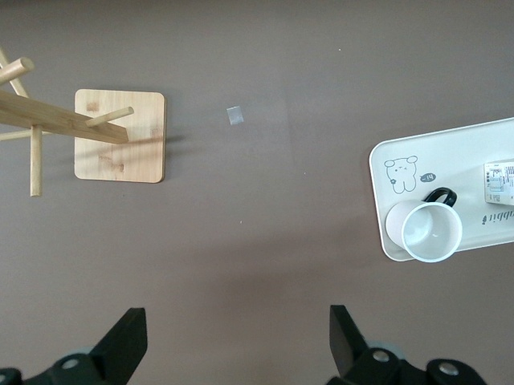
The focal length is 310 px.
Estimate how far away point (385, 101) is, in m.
0.551
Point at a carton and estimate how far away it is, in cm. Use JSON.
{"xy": [499, 182], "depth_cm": 52.7}
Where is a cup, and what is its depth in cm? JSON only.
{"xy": [431, 231], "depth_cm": 56.9}
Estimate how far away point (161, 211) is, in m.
0.572
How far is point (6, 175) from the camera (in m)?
0.573
